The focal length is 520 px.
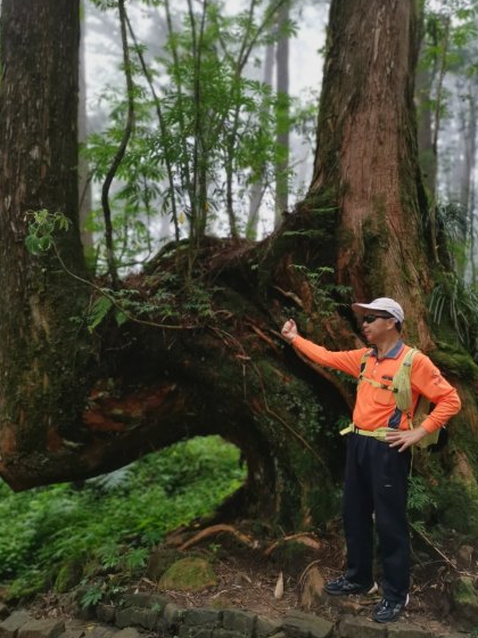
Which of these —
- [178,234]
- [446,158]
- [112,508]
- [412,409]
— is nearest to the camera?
[412,409]

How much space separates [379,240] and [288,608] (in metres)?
3.29

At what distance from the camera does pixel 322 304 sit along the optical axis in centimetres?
489

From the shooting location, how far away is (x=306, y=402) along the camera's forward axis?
4.91m

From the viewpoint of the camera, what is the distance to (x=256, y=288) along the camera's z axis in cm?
548

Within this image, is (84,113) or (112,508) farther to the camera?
(84,113)

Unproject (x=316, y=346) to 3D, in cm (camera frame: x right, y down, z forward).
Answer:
(63, 23, 421)

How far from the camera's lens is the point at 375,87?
549 centimetres

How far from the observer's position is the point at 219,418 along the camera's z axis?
222 inches

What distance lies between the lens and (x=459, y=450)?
4.36 meters

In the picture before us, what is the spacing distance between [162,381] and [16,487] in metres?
1.72

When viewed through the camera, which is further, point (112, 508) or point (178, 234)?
point (112, 508)

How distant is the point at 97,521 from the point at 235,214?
4.51 meters

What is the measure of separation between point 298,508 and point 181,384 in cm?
169

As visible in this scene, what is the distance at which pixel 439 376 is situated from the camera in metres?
3.57

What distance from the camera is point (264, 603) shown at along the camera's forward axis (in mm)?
3994

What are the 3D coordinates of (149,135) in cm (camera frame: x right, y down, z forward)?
(-100, -205, 584)

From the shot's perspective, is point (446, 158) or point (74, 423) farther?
point (446, 158)

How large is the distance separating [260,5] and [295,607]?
7.80 metres

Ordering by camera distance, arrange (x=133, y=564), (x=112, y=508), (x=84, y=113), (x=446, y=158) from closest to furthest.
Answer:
(x=133, y=564)
(x=112, y=508)
(x=84, y=113)
(x=446, y=158)

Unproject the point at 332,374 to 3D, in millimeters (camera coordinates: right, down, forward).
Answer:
(864, 509, 4806)

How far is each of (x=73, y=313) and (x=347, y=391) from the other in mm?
2670

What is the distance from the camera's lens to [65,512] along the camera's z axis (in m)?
7.22
